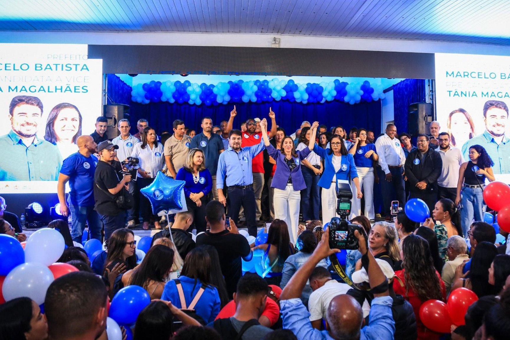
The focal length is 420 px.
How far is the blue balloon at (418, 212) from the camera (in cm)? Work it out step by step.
Opposite edges: (404, 210), (429, 210)
Real size ~ 23.2 cm
Size in pixels = 429 - 404 = 25 px
Distance from the camera = focal length * real size / size in pixels = 420 * 23.2 / 25 = 389.8 cm
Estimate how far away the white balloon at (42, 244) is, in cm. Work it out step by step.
Opposite edges: (24, 248), (64, 248)
Real size ~ 21.5 cm
Size in pixels = 64 - 24 = 40 px
Distance from the camera = focal length * real size / size in pixels = 420 * 21.5 / 40 = 225.8 cm
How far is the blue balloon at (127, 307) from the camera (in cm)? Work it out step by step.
Opposite edges: (141, 287), (116, 321)
Real size ~ 20.7 cm
Size in pixels = sqrt((141 - 116)**2 + (321 - 287)**2) = 42 px
Distance from the camera = focal length * real size / size in pixels = 420 * 20.7 / 42 = 207.0 cm
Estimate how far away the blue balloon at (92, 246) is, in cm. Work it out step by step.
Opposite edges: (83, 248), (102, 248)
Real size ~ 17.7 cm
Size in pixels = 102 - 83 = 19 px
Distance from the camera = focal length * real size / size in pixels = 420 * 17.7 / 19 = 391.3 cm
